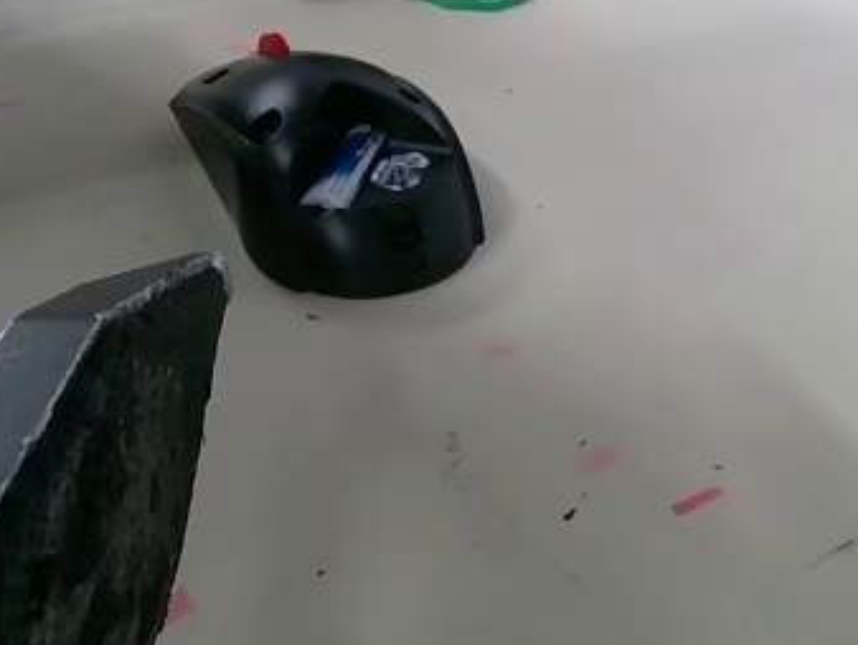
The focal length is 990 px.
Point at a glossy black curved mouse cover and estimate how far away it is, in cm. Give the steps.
Pixel: (265, 120)
Edge pixels: (236, 220), (442, 117)
Span in the image = √((442 − 236)² + (220 − 117)²) = 230 px
True span ≈ 5.9 cm
Distance from the camera = focal length × true span ÷ span in the image = 990 × 5.9 ÷ 230 = 25.4 cm
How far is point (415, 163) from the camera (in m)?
0.245
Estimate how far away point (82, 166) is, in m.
0.277
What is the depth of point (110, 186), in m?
0.270
